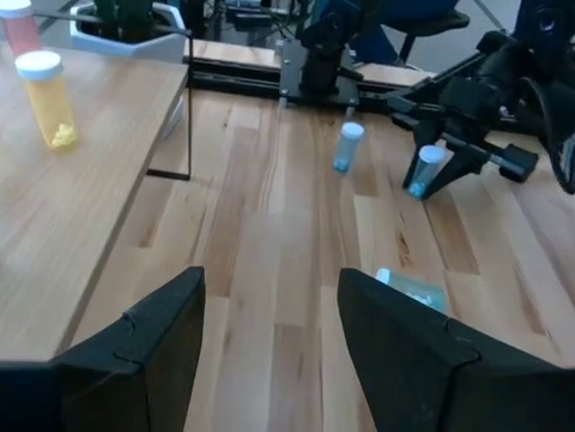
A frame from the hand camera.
(1) In the camera's view, shifting the gripper which way, left or right, would narrow the sideways gap to the pink bottle located at [26, 43]?
Solution: left
(2) If one arm comes in from the left edge of the photo and another from the right, which arm is nearer to the pink bottle located at [26, 43], left or right?
Solution: left
